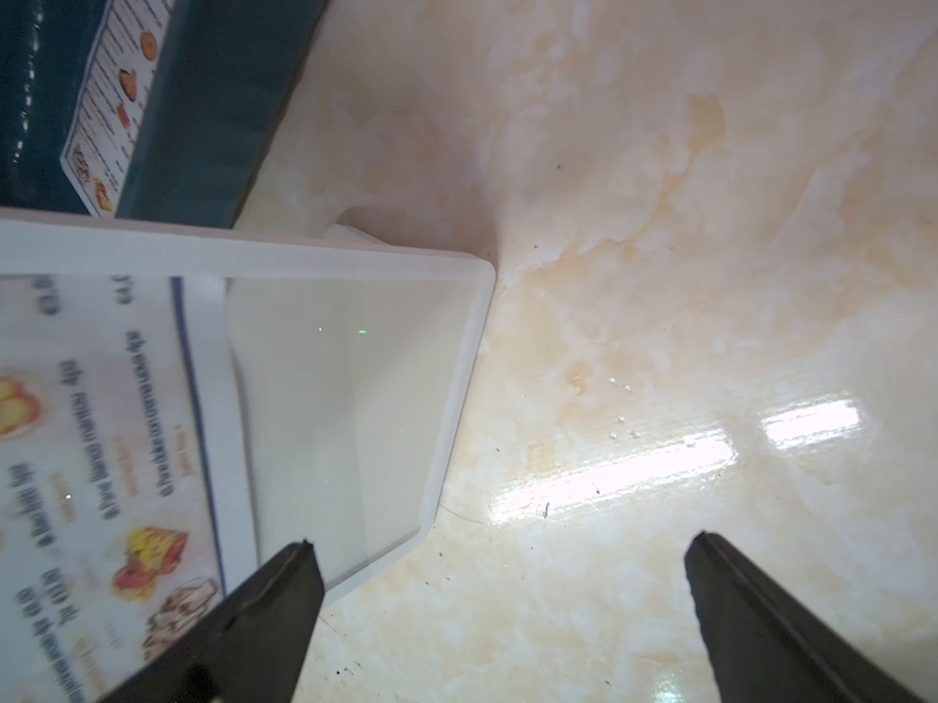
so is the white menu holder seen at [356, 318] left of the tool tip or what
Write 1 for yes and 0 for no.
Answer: 1
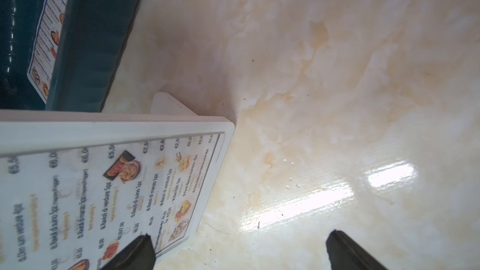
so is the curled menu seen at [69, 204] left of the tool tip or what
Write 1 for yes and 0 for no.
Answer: 1
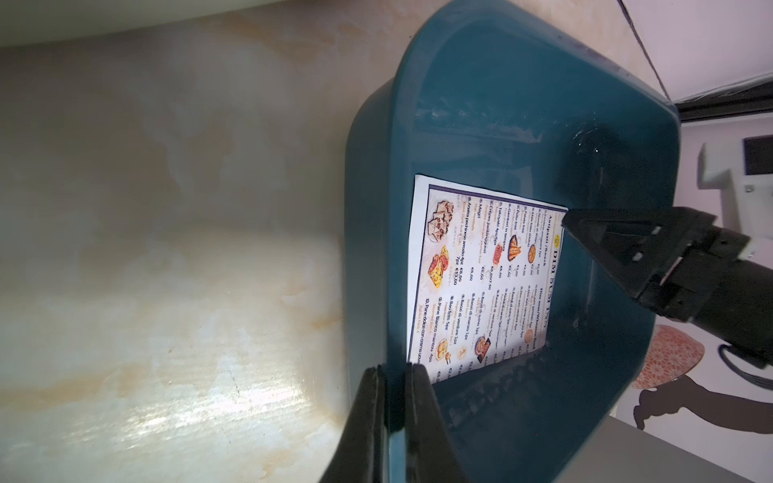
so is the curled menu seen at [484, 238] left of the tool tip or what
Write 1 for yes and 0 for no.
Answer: 0
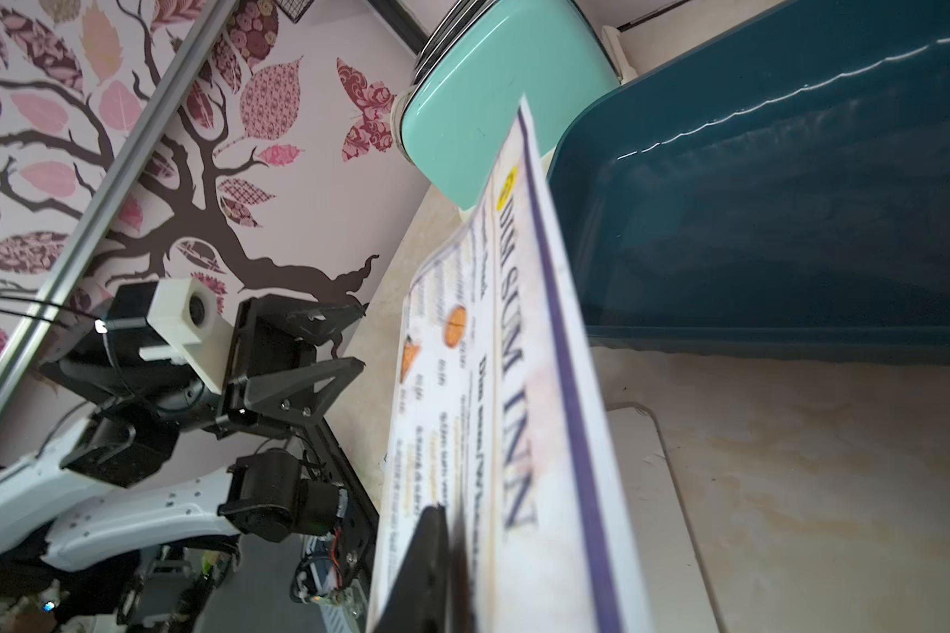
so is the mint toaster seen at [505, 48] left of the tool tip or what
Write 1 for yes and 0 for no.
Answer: 0
